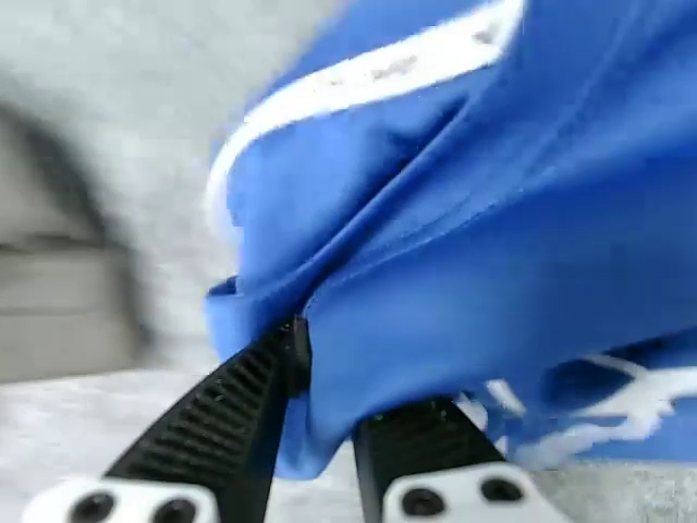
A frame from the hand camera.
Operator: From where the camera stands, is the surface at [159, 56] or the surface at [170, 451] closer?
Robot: the surface at [170, 451]
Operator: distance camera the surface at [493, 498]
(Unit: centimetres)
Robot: ~7.4 centimetres
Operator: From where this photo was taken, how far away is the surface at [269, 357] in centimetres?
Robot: ~11.5 centimetres
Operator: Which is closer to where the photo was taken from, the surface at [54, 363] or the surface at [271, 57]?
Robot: the surface at [271, 57]
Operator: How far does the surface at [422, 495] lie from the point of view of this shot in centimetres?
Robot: ~7.4 centimetres
